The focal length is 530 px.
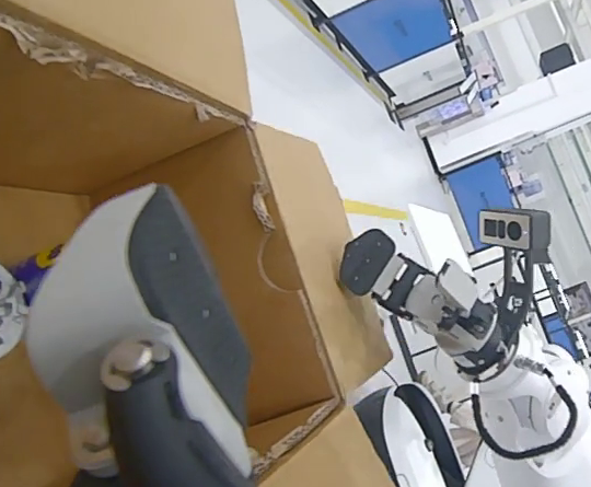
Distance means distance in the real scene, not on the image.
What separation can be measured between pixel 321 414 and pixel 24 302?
187 mm

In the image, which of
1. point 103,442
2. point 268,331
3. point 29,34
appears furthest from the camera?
point 268,331

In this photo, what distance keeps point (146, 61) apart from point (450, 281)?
275mm

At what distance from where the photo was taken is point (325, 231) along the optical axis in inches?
18.72

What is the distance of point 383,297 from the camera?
18.55 inches

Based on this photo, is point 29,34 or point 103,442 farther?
point 29,34

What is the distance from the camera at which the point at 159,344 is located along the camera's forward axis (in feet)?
0.279

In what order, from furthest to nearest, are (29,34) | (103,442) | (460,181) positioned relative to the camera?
(460,181) → (29,34) → (103,442)

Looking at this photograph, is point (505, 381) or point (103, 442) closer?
point (103, 442)

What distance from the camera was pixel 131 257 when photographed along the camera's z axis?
0.091 meters

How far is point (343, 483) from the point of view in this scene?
0.336 m

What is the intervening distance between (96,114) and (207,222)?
121 mm

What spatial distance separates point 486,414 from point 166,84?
1.287 ft

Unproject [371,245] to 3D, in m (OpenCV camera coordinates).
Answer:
(0.065, 0.002, 0.461)

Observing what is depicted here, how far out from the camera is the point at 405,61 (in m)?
4.764

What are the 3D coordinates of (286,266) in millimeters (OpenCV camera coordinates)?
(-6, 17, 414)

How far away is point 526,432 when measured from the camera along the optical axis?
467 millimetres

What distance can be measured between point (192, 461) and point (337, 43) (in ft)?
14.963

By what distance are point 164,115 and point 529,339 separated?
36.3cm

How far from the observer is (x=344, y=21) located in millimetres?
3983

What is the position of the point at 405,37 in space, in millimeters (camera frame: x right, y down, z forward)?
(906, -1776, 4334)

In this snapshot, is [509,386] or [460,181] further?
[460,181]

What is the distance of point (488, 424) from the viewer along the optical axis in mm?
487
